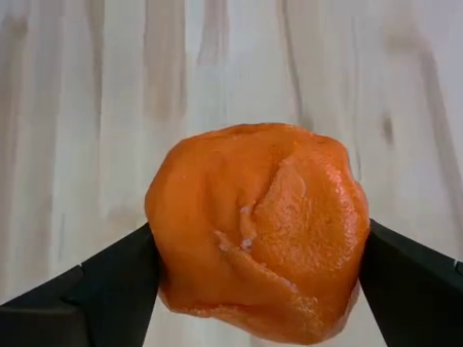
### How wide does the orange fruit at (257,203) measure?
Just about 6 cm.

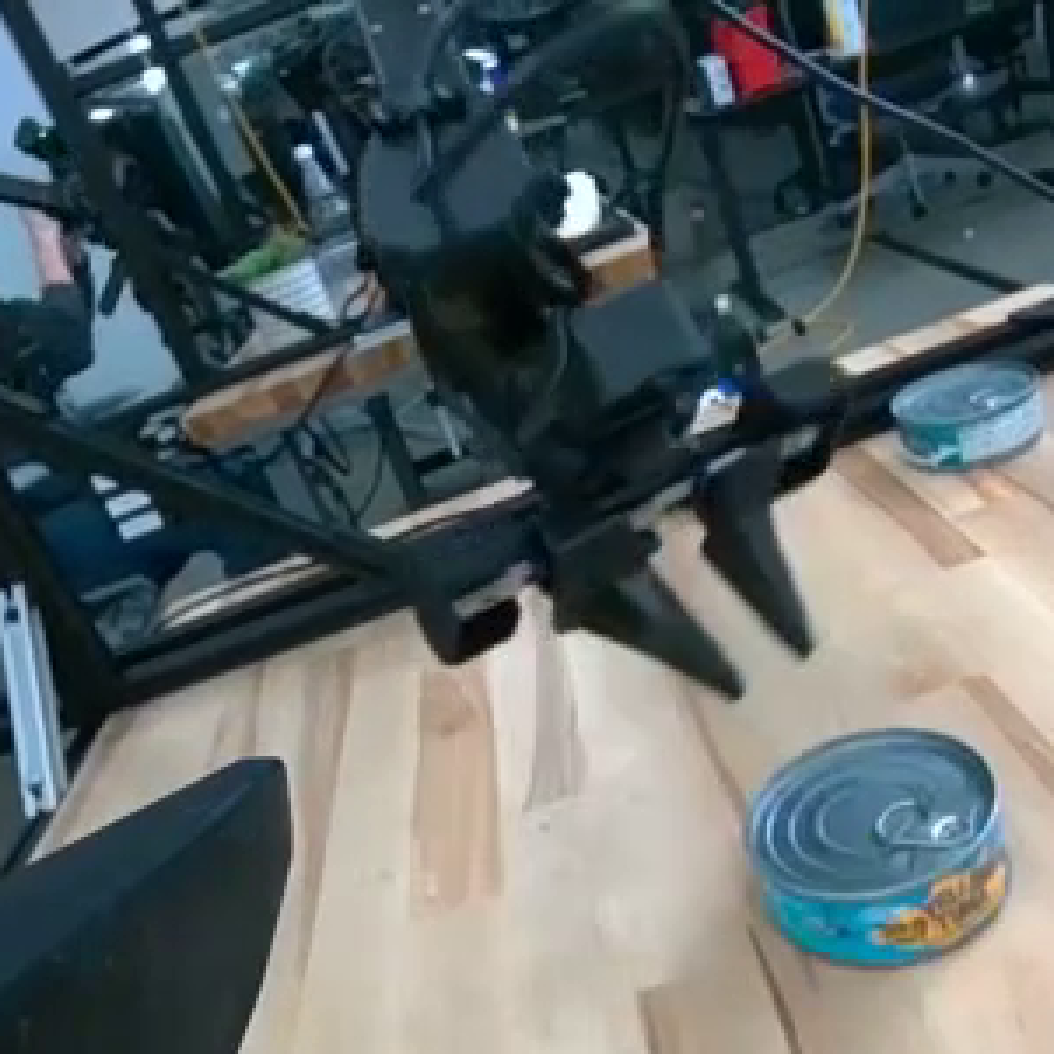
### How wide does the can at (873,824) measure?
Just about 8 cm.

